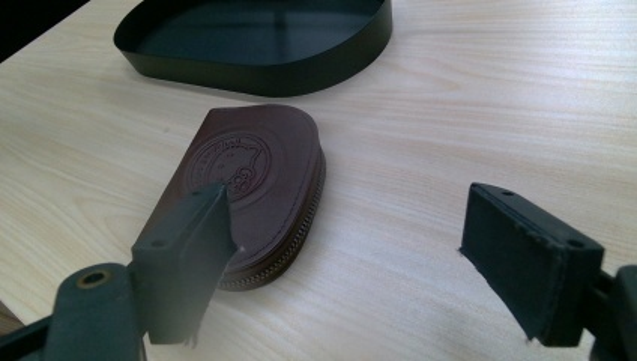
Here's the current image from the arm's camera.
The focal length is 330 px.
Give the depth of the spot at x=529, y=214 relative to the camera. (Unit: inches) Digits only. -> 3.0
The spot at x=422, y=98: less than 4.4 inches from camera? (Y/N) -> N.
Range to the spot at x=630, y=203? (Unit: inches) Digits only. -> 5.7
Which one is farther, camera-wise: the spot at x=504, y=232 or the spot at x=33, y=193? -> spot at x=33, y=193
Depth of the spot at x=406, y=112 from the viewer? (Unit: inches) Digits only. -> 8.3
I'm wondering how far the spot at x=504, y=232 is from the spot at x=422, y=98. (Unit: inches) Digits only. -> 6.0
